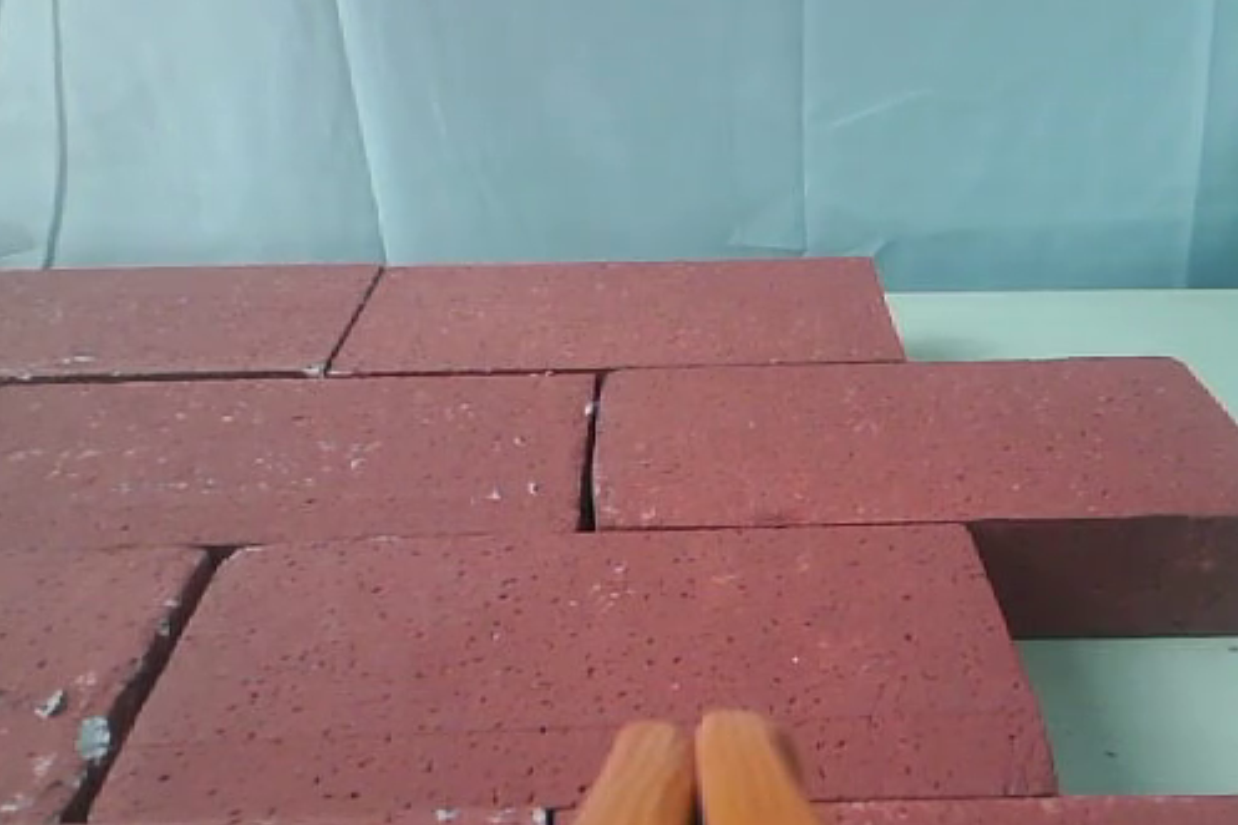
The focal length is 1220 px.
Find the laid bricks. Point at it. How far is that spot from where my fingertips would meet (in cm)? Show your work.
Where the fingertips would meet: pixel (702, 808), depth ≈ 12.0 cm
Laid bricks: pixel (586, 651), depth ≈ 35.0 cm
Ahead = object depth − fingertip depth = 35.0 − 12.0 = 23.0 cm
Right of the fingertips ≈ -3.4 cm
Down from the fingertips ≈ 1.6 cm
Total distance = √(ahead² + right² + down²) = √(23.0² + (-3.4)² + 1.6²) = 23.3 cm
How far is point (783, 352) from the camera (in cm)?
51.0
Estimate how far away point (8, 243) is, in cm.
71.4
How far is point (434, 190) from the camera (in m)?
0.691
